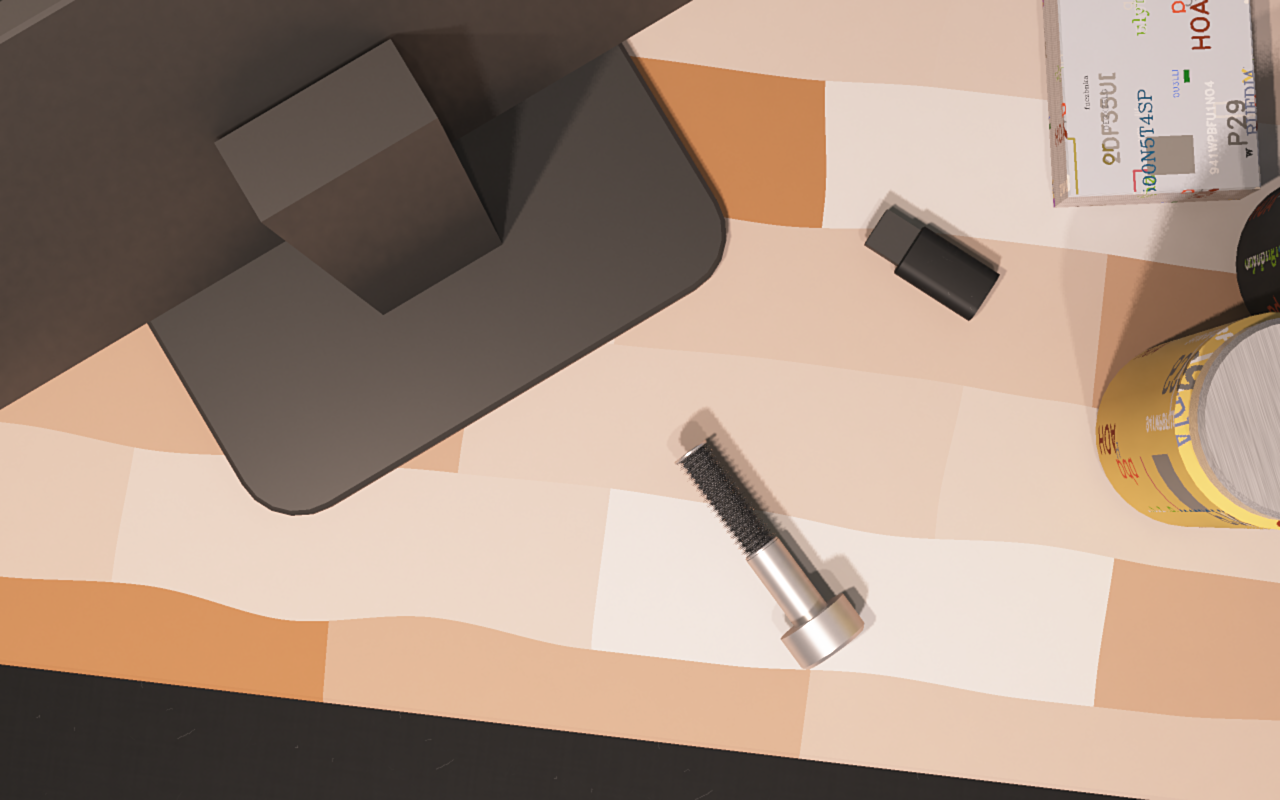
What's the depth of the plug at (933, 264) in this frame? In meters, please. Return JSON.
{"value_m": 0.828}
Tell me the distance from the viewpoint to the bolt at (776, 569). In meters, please. Return JSON.
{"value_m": 0.813}
Measure how far the plug at (933, 264) and the bolt at (776, 569) are from each other. In meters, please. Return JSON.
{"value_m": 0.136}
What's the depth to point (1185, 113)? In meters, please. Return JSON.
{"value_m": 0.814}
